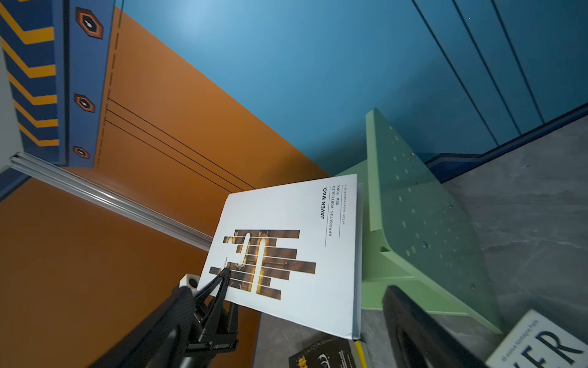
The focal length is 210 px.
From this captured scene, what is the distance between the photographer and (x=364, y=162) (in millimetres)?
376

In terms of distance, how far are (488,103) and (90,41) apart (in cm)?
78.3

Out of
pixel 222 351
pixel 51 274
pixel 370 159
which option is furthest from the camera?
pixel 51 274

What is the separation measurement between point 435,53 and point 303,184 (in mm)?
312

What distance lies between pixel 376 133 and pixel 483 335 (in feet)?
1.269

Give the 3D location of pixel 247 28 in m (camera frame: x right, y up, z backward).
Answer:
(-0.068, 0.245, -0.359)

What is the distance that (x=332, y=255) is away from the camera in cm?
25.3

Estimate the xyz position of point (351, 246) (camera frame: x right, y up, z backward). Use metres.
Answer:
(0.077, -0.076, -0.245)

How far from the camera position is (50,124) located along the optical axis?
0.557 metres

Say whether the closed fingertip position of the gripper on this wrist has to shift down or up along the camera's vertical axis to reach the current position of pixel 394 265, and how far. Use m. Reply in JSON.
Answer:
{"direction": "down", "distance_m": 0.047}

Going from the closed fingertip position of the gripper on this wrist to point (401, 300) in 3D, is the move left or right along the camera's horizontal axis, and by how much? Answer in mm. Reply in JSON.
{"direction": "right", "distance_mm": 46}

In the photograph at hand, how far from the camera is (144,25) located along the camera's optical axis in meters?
0.372

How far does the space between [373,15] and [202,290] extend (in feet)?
1.621

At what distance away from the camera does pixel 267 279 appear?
0.965 ft

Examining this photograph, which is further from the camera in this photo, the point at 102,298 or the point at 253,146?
the point at 102,298

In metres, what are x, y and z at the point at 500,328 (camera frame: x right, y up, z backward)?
(0.332, -0.217, -0.320)

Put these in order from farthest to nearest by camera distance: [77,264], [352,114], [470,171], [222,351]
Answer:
[77,264], [470,171], [352,114], [222,351]

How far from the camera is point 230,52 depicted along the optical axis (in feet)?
1.276

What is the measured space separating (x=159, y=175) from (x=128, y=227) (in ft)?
0.843

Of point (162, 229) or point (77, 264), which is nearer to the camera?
point (77, 264)

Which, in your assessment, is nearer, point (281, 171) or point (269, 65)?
point (269, 65)

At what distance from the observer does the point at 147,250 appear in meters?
0.755

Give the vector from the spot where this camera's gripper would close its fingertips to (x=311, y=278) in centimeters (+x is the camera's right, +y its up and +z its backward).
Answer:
(3.2, -6.6, -16.1)

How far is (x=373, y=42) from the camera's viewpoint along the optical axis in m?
0.354

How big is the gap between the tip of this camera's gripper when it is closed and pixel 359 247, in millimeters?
181

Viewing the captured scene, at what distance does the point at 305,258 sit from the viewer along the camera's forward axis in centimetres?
27.5

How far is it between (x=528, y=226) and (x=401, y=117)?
11.28 inches
